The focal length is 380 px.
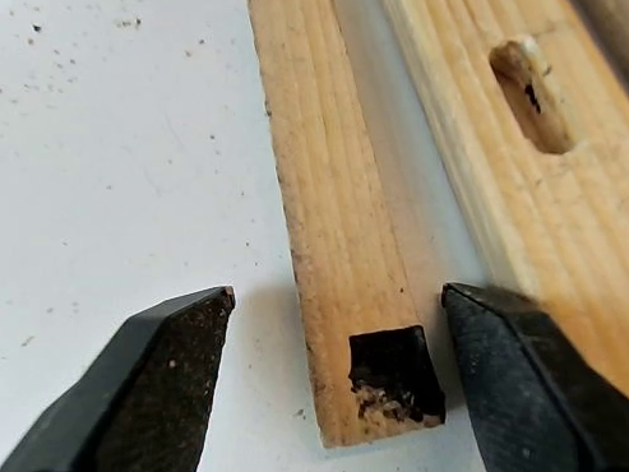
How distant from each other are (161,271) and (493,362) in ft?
0.30

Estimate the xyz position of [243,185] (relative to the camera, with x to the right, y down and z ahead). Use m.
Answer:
(-0.022, -0.016, 0.124)

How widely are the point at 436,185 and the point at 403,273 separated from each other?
0.04 metres

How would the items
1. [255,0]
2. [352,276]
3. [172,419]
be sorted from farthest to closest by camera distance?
[255,0], [352,276], [172,419]

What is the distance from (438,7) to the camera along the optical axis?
11.5cm

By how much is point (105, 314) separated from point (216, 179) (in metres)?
0.05

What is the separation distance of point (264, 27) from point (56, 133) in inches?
3.08

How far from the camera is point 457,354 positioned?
91mm

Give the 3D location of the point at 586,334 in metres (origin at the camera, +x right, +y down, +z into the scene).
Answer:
(0.057, 0.021, 0.079)

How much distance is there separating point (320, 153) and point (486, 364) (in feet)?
0.23

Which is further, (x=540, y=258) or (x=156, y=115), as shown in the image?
(x=156, y=115)

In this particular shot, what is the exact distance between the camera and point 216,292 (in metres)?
0.09

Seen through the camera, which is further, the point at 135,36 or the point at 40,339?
the point at 135,36

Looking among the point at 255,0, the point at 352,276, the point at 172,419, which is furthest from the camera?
the point at 255,0

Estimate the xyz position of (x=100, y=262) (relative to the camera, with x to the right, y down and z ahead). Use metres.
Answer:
(-0.064, 0.008, 0.117)

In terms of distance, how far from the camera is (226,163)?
0.13m

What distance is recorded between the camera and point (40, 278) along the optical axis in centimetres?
11.7

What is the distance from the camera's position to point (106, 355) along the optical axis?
6.3 cm

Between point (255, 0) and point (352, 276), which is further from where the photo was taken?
point (255, 0)

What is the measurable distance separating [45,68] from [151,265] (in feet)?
0.30

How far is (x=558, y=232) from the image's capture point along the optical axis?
87mm

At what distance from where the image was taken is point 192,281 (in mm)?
113

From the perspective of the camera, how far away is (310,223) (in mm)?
102
